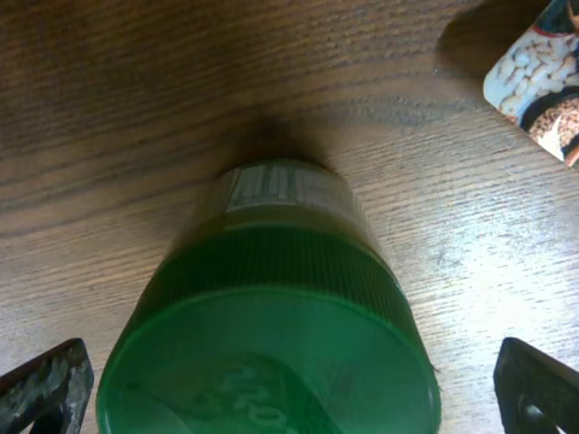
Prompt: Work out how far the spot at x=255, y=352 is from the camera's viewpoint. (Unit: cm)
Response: 6.8 cm from the camera.

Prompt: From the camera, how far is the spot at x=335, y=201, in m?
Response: About 0.106 m.

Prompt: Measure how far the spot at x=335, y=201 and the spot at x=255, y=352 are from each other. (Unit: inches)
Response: About 2.0 in, straight-line.

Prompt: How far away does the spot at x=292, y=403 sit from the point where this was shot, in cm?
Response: It's 7.2 cm away.

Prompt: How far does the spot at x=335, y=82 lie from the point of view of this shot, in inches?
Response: Depth: 5.1 in.

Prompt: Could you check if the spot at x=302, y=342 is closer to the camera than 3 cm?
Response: No

